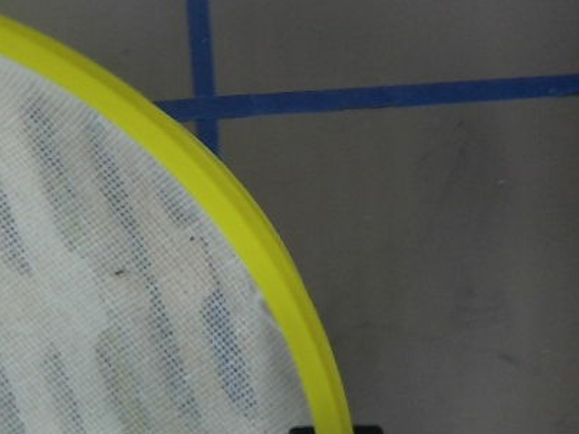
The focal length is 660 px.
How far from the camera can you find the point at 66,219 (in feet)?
0.54

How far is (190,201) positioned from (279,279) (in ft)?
0.13

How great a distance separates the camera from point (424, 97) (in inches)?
11.66

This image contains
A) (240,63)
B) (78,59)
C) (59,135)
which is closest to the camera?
(78,59)

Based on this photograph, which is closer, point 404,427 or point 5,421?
point 5,421

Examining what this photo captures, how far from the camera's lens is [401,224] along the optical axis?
0.29 metres

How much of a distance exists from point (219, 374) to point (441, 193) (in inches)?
6.52

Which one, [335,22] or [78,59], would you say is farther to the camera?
[335,22]

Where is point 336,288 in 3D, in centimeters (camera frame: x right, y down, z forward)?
(2.1, 3.2, 29.4)

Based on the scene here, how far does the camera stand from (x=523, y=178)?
0.30m

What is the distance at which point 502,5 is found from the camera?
29.7cm

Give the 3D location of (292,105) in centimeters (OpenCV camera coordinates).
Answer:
(0.1, -4.9, 29.4)

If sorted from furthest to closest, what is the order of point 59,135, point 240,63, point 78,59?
point 240,63 > point 59,135 > point 78,59

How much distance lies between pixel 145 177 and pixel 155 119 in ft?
0.10

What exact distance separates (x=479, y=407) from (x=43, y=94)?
22.9 cm

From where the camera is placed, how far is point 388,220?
29.5 centimetres

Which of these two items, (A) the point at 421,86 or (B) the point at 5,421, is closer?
(B) the point at 5,421

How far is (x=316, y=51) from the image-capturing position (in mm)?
294

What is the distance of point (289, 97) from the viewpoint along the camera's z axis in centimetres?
29.4

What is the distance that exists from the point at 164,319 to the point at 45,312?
32 mm

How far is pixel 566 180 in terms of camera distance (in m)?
0.30

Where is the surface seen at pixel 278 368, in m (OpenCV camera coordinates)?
(-0.003, 0.036, 0.158)

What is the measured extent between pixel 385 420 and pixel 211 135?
14.8 cm
